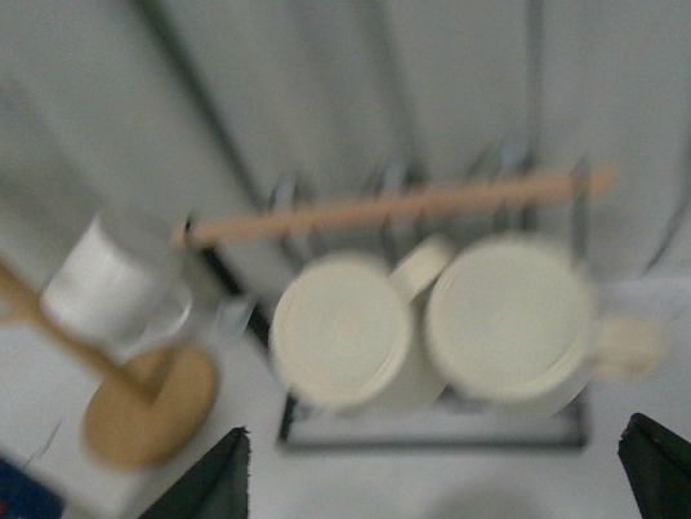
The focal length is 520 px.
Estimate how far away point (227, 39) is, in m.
0.260
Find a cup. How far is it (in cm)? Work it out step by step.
Location: (347, 329)
Edge pixels: (358, 407), (362, 254)
Size in the image = sqrt((362 - 358)^2 + (407 - 254)^2) = 153 px
Real size ≈ 6.9 cm
Distance from the camera = focal length * real size / size in the image = 520 * 6.9 / 153 = 23.5 cm
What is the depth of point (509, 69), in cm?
26.4
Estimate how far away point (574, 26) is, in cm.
24.5
